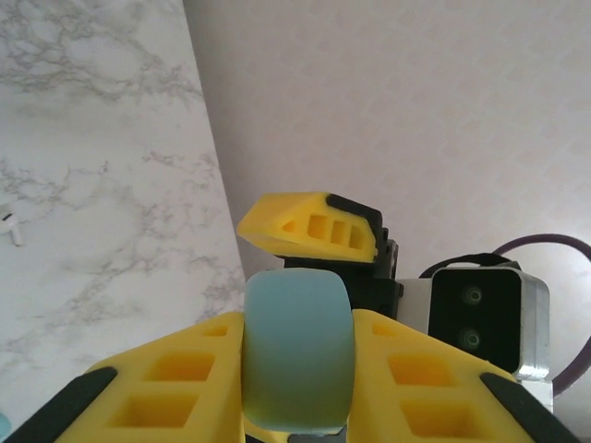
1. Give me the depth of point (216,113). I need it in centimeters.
It's 74.5 centimeters away.
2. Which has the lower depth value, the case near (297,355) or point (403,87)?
Closer: the case near (297,355)
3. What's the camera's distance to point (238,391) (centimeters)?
Depth: 6.9 centimeters.
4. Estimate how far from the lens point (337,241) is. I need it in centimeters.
I'd estimate 16.0 centimeters.
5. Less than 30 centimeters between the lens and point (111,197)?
no
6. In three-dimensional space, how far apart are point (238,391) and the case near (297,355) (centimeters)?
Roughly 1.5 centimeters.
